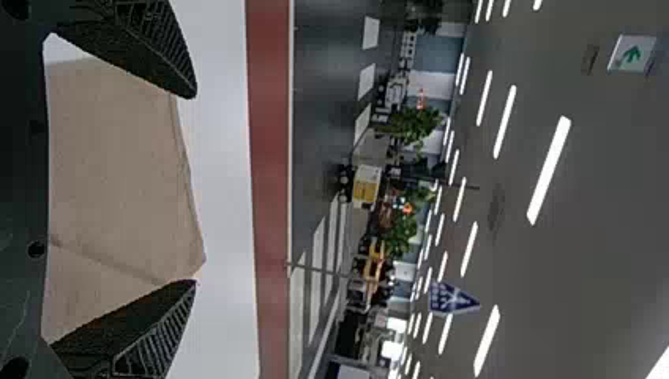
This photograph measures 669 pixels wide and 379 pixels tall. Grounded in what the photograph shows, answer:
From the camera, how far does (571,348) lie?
2874 millimetres

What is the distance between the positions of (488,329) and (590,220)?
9.016 ft

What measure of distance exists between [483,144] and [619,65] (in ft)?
17.084

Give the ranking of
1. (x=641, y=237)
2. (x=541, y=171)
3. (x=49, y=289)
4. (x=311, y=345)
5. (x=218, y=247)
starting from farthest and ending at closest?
(x=311, y=345) → (x=541, y=171) → (x=641, y=237) → (x=218, y=247) → (x=49, y=289)

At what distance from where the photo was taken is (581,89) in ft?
11.301

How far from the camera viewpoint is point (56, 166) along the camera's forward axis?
304 millimetres

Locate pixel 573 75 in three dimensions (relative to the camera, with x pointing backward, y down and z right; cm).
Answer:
(-369.1, -123.5, 260.7)

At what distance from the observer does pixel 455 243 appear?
28.338 feet

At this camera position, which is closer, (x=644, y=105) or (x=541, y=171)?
(x=644, y=105)

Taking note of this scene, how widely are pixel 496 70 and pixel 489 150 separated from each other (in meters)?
1.991

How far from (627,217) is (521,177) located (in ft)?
7.942

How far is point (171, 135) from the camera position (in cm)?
44.2

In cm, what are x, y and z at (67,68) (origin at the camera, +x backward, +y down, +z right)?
(-30.0, -10.6, -23.7)

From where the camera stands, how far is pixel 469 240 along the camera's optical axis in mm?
7180

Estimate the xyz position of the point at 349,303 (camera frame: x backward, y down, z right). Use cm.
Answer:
(-945.4, 320.8, 41.0)

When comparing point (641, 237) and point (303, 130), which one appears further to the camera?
point (303, 130)

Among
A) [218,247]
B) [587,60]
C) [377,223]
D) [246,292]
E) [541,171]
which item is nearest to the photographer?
[218,247]

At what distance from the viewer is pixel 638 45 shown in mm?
2368

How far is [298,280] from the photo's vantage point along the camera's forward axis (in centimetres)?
471.3

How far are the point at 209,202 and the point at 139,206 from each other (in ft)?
0.522

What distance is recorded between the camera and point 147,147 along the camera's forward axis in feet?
1.335

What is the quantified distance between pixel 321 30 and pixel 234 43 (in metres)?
3.614

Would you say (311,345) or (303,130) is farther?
(311,345)
